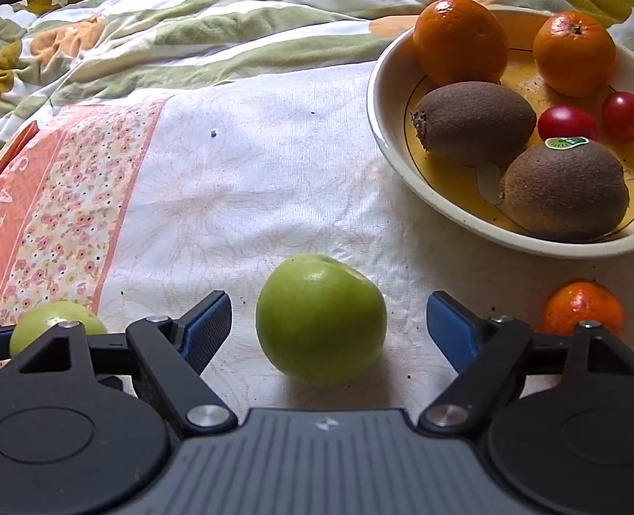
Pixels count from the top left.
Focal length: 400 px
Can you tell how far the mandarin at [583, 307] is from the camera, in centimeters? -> Somewhere near 13.6 cm.
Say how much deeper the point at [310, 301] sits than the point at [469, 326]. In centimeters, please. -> 4.3 cm.
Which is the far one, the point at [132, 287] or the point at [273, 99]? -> Probably the point at [273, 99].
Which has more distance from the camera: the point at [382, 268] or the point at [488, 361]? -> I think the point at [382, 268].
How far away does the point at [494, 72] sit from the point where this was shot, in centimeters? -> Close to 20.4 cm.
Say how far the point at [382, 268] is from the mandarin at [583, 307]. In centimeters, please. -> approx 9.7 cm
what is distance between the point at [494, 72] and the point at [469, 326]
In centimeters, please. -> Somewhere around 17.5 cm.
